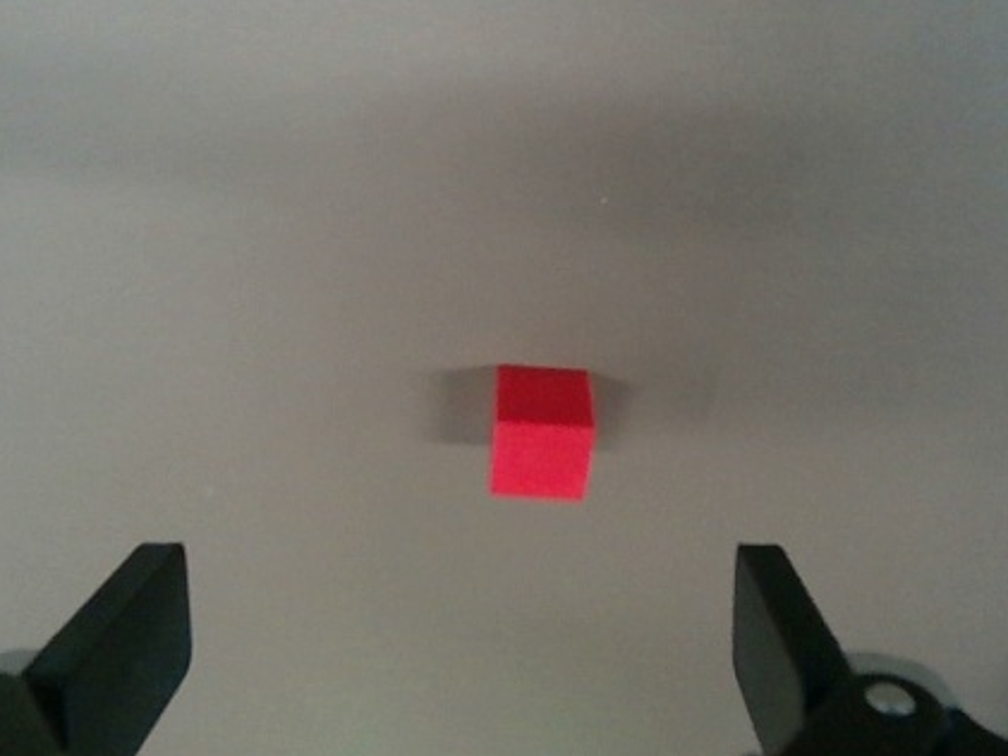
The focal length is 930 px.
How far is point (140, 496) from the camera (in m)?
0.386
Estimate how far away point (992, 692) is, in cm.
45.1
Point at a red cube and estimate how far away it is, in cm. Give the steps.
Pixel: (544, 410)
Edges: (540, 496), (548, 369)
Span in pixels = √((548 − 540)² + (496 − 369)²) = 127 px
Real span ≈ 4.7 cm
Distance = focal length × real span ÷ span in pixels = 930 × 4.7 ÷ 127 = 34.4 cm
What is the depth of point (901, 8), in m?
0.284
